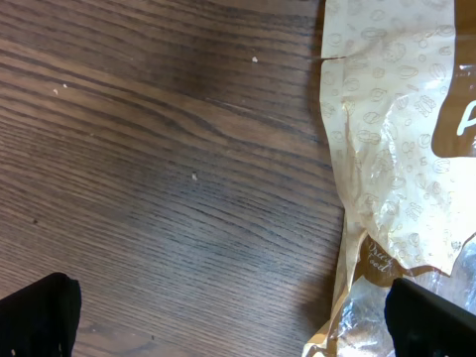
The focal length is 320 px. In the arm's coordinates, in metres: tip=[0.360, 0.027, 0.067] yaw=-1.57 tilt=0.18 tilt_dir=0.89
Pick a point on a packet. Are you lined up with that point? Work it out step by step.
Packet: pixel (433, 68)
Spot straight below the gripper: (246, 196)
Offset right in the image: about 0.065 m
Offset up in the image: about 0.064 m
Image right, in the arm's axes = (cos(yaw), sin(yaw)) = (cos(-1.57), sin(-1.57)) = (0.001, -1.000)
Image up, in the arm's axes = (-sin(yaw), cos(yaw)) = (1.000, 0.001)
Move = offset right * image right + offset up * image up = 0.065 * (0.001, -1.000) + 0.064 * (1.000, 0.001) = (0.064, -0.065) m
New position = tip + move = (0.360, 0.027) + (0.064, -0.065) = (0.424, -0.038) m
Length of the move = sqrt(0.064^2 + (-0.065)^2) = 0.091 m
Lined up (within 0.02 m)? 0.091 >= 0.02, so no
